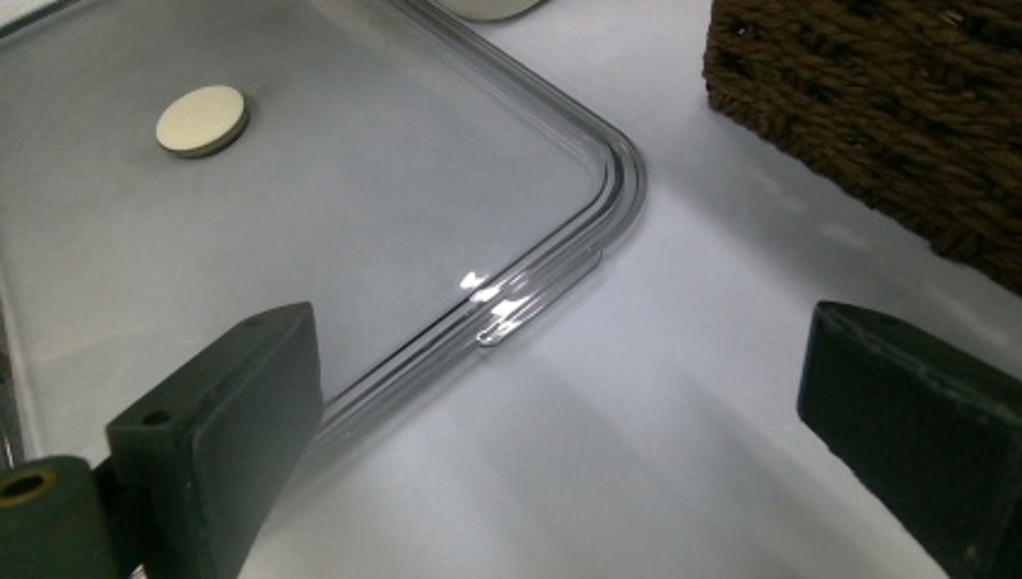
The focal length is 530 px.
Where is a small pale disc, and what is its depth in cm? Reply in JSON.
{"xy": [203, 121], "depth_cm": 19.9}
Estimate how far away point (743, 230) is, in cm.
14.6
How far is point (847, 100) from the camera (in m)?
0.13
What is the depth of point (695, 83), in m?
0.18
